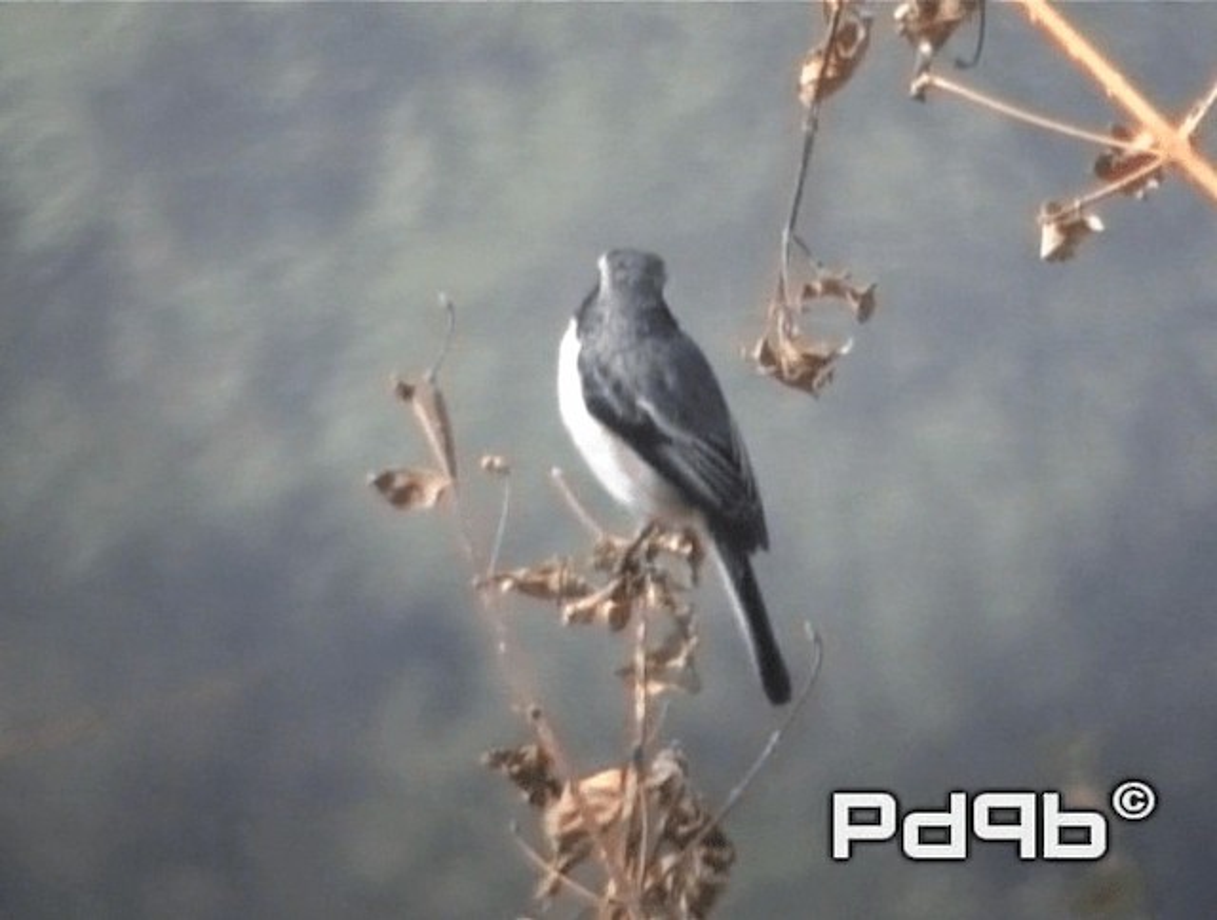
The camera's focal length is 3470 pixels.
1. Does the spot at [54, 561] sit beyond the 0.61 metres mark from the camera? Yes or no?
yes
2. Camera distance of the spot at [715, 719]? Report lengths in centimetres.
approx. 114.4 centimetres
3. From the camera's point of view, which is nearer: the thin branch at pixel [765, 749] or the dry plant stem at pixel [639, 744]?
the dry plant stem
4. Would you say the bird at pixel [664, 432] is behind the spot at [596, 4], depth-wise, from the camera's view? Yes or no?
no
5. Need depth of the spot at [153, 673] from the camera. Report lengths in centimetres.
approx. 114.8 centimetres
